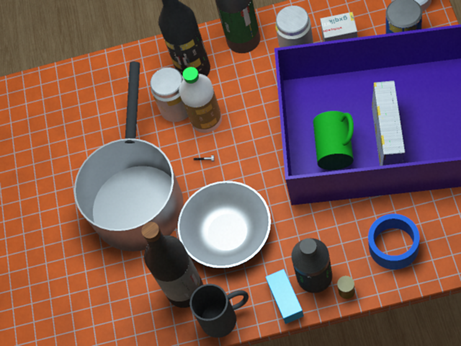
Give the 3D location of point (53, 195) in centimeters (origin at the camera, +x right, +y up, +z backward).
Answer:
(-37.3, -4.8, -201.0)

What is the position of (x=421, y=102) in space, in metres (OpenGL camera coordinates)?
(0.396, 0.145, -1.971)

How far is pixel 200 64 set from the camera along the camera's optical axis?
2.032 metres

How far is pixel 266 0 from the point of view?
3.220 m

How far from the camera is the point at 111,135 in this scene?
80.85 inches

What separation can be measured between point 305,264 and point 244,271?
0.183 metres

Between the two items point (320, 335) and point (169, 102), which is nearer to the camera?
point (169, 102)

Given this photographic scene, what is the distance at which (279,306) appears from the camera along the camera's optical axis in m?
1.787

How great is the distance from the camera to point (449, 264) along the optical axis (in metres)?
1.812

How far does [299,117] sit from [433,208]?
1.121ft

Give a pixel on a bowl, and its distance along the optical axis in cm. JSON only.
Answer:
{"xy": [224, 224], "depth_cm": 191.6}

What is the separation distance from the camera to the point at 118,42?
10.620 ft

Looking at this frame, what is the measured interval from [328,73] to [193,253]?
49.3 cm

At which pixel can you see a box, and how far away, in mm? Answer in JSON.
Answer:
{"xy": [387, 124], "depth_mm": 1852}

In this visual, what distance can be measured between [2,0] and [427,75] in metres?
1.905

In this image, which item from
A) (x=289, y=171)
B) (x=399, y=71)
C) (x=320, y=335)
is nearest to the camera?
(x=289, y=171)

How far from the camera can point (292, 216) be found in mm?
1905

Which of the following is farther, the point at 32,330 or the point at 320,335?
the point at 320,335

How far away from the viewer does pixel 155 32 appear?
323.2cm
